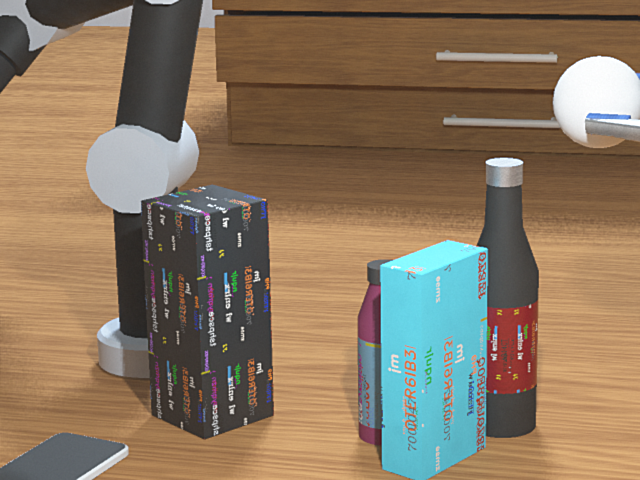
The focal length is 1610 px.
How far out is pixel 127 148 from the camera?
4.740 ft

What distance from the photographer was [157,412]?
4.616ft

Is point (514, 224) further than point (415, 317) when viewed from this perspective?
Yes

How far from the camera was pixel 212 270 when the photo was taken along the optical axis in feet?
4.36

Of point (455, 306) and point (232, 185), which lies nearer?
point (455, 306)

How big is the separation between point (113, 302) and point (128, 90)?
347 mm

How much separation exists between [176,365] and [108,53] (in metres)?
2.03

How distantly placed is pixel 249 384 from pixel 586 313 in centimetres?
43.9

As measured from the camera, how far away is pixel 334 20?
2.28 m

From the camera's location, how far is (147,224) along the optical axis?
4.465ft

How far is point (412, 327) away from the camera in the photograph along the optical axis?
1241 millimetres

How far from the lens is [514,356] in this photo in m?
1.33

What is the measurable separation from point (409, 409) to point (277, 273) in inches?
22.62

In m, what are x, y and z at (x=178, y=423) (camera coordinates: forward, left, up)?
(1.385, 0.122, -0.158)

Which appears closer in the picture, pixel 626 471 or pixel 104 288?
pixel 626 471

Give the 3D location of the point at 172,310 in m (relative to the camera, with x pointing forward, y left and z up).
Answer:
(1.358, 0.124, -0.059)

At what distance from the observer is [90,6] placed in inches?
60.50

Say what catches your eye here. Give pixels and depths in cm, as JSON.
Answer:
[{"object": "ball", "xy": [595, 96], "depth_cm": 114.8}, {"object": "bottle", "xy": [509, 305], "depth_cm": 132.1}]
